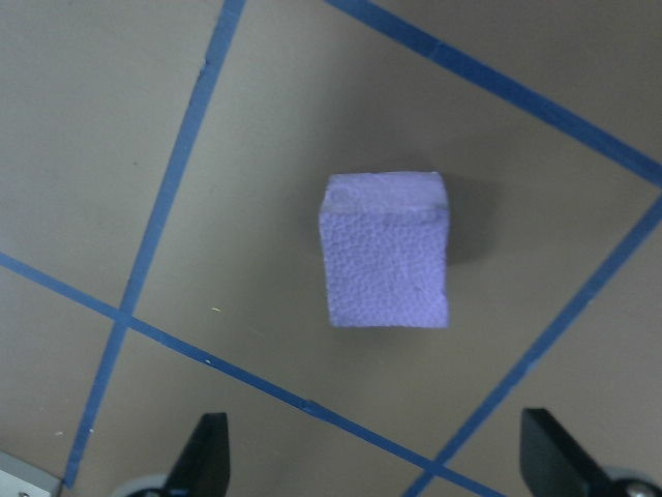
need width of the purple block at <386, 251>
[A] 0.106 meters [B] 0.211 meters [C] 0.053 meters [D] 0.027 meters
C
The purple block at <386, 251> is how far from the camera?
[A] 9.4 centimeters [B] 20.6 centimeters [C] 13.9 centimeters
B
